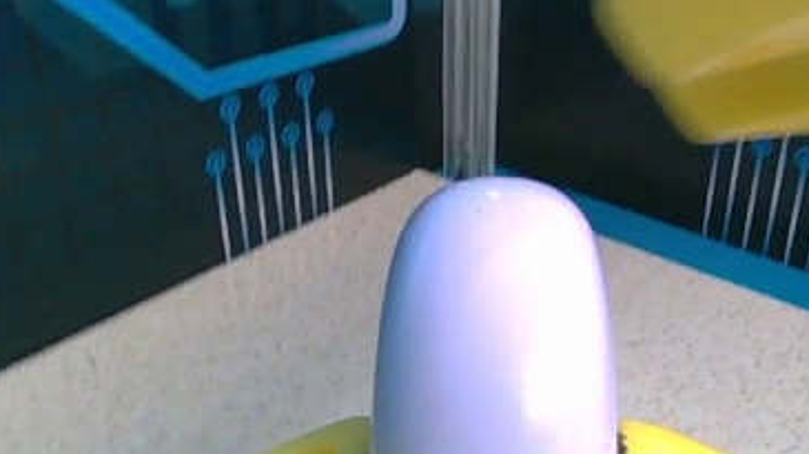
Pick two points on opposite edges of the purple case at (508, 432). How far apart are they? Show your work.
Actual span ≈ 1.9 cm
Endpoints: (371, 432), (617, 432)
Span in the image = 617 - 371 = 246 px
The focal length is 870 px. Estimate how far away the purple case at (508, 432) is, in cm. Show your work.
Depth = focal length · actual span / span in the image = 870 · 1.9 / 246 = 6.7 cm
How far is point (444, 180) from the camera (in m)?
0.83
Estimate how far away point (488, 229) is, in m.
0.07
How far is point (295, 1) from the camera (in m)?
0.68
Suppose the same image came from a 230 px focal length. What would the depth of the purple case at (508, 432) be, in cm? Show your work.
Depth = focal length · actual span / span in the image = 230 · 1.9 / 246 = 1.8 cm
